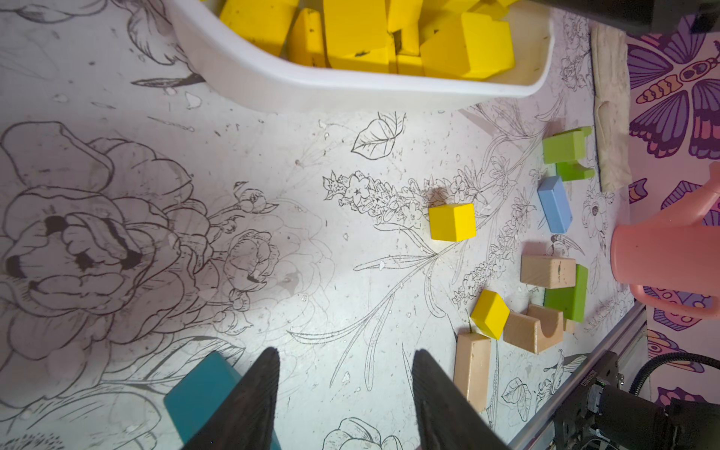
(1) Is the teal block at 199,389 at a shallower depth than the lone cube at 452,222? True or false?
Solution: True
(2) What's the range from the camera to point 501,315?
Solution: 0.238 m.
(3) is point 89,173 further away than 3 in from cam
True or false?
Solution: True
